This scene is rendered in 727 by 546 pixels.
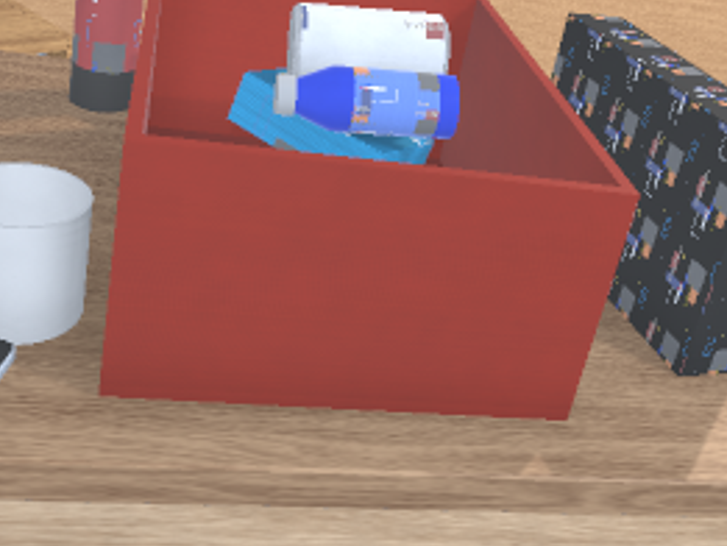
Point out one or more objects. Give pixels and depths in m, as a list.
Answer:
- bottle (371, 101): 0.755 m

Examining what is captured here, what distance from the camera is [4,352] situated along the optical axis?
0.652 meters

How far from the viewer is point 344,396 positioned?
67.1 cm

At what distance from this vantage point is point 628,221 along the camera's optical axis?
0.630 m

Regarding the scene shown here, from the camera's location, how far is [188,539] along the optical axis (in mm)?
1682

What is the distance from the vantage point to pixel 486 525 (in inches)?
71.72

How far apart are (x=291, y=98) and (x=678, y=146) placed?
0.941 ft

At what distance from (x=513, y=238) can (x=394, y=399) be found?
0.436ft

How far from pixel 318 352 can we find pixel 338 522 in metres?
1.172

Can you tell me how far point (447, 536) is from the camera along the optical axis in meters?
1.784

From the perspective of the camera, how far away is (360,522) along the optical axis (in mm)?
1776

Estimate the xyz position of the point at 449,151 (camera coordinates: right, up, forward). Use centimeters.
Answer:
(8.3, 11.6, 99.8)

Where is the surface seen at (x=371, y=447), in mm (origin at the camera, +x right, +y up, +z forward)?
(6, -104, 651)

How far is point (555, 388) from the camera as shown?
2.269ft
